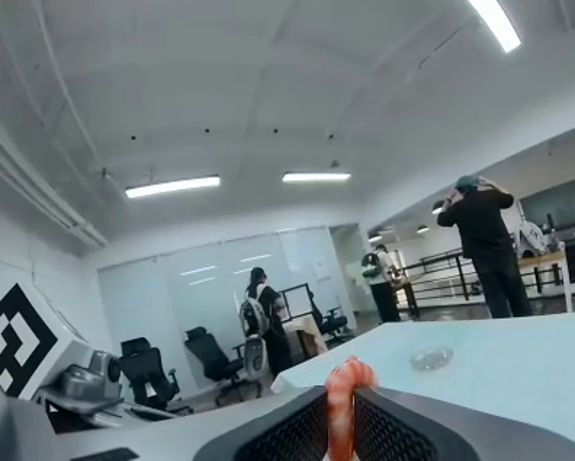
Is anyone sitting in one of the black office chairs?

No, they're empty.

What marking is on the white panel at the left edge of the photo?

It has a black diamond with a white geometric design inside it.

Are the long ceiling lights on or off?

On

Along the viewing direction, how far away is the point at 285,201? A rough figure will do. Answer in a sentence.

The estimated depth of the point at 285,201 from the camera is 14 ft.

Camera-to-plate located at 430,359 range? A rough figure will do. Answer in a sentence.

The scene depth at the plate located at 430,359 is 2 ft.

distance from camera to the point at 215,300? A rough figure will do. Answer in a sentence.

The point at 215,300 appears at a camera distance of 11 ft.

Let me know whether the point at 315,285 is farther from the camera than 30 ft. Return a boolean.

False

